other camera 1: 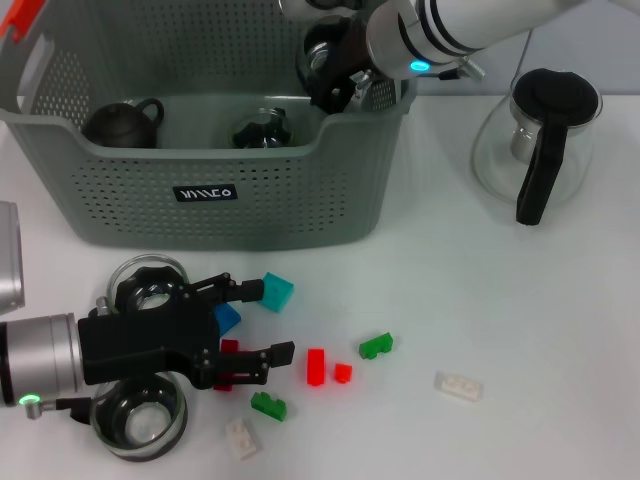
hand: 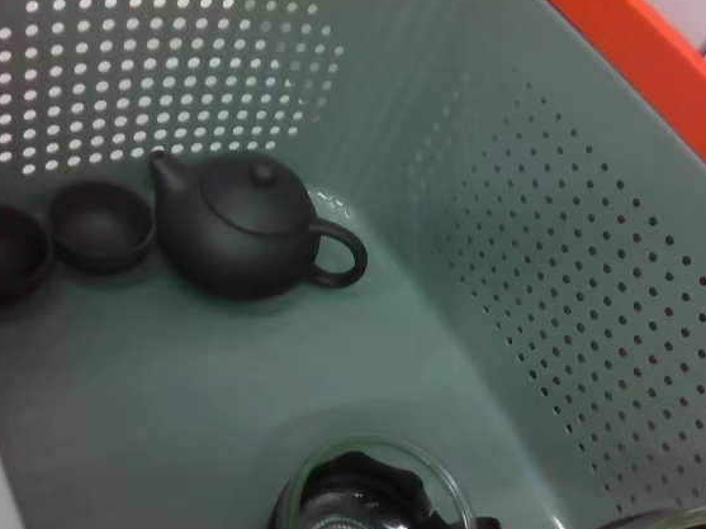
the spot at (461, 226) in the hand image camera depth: 0.411 meters
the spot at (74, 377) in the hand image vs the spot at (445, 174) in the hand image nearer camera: The spot at (74, 377) in the hand image
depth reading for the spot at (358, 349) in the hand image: 0.414 meters
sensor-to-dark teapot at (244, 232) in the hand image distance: 0.370 meters
